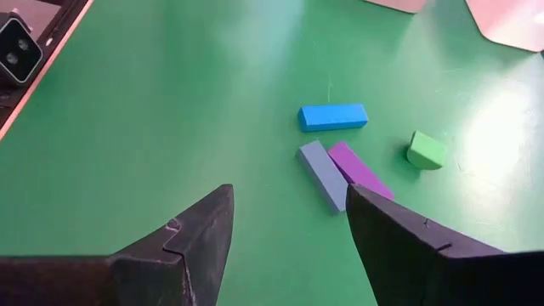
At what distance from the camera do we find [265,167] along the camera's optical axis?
274 millimetres

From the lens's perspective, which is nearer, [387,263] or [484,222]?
[387,263]

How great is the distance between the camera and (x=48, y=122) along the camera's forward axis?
9.90 inches

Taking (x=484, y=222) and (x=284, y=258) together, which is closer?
(x=284, y=258)

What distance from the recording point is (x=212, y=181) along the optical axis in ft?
0.839

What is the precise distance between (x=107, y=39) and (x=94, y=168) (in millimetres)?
163

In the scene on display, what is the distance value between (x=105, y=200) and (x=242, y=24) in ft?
0.892

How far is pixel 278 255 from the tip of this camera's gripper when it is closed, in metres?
0.145

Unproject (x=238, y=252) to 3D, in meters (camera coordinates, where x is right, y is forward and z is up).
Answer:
(-0.028, 0.230, -0.084)

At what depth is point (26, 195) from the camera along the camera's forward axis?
219 millimetres

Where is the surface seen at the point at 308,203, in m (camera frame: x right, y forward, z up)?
(0.036, 0.264, -0.049)

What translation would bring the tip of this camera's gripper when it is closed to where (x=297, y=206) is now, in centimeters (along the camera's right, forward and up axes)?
(1.4, 15.1, -3.2)

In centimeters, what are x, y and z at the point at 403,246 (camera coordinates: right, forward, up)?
(3.4, 7.2, -2.5)

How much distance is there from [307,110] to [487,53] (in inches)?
14.71

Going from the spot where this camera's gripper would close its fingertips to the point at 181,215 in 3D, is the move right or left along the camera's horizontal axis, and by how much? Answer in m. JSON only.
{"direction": "left", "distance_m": 0.036}

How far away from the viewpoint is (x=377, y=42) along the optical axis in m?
0.409

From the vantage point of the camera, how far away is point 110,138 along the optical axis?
0.255 metres

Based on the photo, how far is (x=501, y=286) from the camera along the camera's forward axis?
4.6 cm

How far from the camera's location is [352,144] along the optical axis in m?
0.308

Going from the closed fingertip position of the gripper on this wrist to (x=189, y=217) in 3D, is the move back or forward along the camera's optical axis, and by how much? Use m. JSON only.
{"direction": "back", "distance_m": 0.034}

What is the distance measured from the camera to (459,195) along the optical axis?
0.304 metres

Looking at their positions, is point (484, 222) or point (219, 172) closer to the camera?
point (219, 172)

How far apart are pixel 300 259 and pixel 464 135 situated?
0.274 m

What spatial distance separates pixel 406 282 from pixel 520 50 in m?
0.611

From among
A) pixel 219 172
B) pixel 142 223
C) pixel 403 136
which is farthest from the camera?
pixel 403 136

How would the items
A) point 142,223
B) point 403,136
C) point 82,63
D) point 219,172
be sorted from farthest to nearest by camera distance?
point 403,136, point 82,63, point 219,172, point 142,223

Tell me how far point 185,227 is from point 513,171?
0.419m
